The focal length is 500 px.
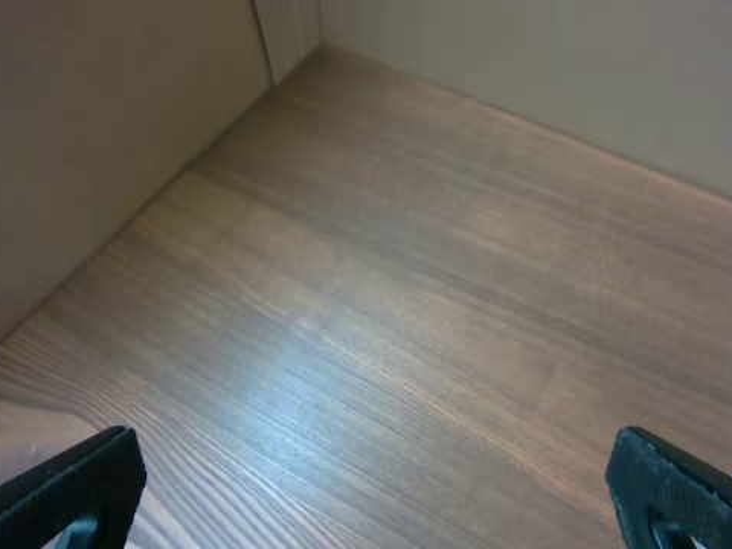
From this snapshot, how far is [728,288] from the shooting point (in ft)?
1.57

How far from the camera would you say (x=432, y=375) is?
45.1 centimetres

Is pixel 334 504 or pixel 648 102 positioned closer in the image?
pixel 334 504

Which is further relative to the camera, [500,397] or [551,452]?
[500,397]

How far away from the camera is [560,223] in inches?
20.87

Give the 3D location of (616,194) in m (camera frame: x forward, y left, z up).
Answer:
(0.546, -0.282, 0.090)

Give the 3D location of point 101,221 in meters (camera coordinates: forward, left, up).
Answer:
(0.534, 0.282, 0.056)

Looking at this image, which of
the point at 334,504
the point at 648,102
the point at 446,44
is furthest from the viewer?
the point at 446,44

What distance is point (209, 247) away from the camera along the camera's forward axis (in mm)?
539

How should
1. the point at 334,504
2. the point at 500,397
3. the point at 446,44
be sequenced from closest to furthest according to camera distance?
the point at 334,504 < the point at 500,397 < the point at 446,44

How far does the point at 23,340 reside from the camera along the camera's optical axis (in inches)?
19.43

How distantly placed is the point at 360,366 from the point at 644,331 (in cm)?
27.1

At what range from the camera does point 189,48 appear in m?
0.53

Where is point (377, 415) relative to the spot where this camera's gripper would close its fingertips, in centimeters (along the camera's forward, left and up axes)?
(34.0, -0.8, -9.0)

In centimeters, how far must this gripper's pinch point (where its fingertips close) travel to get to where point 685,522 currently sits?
5.2

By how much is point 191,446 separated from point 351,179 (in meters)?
0.33

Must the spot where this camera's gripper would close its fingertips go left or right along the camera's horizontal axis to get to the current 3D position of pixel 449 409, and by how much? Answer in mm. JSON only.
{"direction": "right", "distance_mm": 72}

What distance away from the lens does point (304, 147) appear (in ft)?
2.00

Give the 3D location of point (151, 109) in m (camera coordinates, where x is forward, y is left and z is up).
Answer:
(0.522, 0.224, 0.173)

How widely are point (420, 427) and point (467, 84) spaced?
17.13 inches

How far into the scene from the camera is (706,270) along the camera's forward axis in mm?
490

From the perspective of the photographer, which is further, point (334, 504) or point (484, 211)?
point (484, 211)

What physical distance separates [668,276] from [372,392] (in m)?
0.32

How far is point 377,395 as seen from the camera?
0.45 meters

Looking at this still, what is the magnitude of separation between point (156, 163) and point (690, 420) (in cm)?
59.1

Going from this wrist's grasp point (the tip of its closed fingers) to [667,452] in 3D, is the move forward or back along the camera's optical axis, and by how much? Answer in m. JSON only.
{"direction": "back", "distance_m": 0.018}
